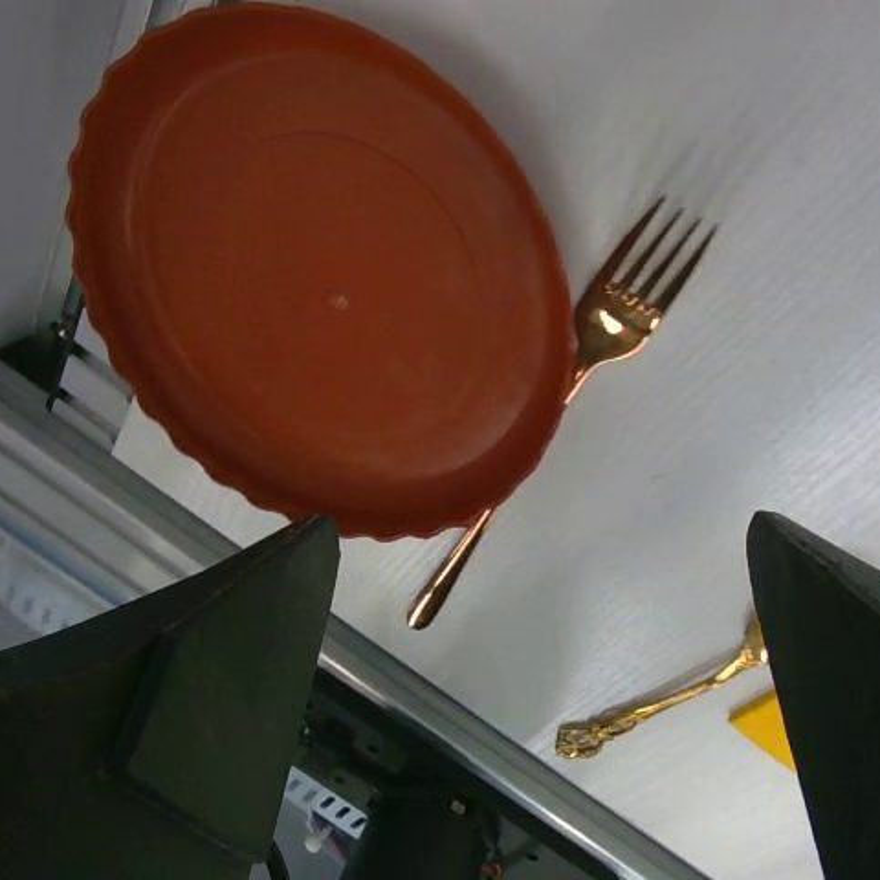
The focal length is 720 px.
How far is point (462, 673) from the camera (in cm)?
32.3
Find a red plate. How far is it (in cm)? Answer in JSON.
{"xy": [319, 270], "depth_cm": 23.8}
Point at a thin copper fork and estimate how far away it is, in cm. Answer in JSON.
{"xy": [582, 737], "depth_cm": 32.2}
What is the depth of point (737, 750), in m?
0.301
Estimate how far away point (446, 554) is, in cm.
28.9
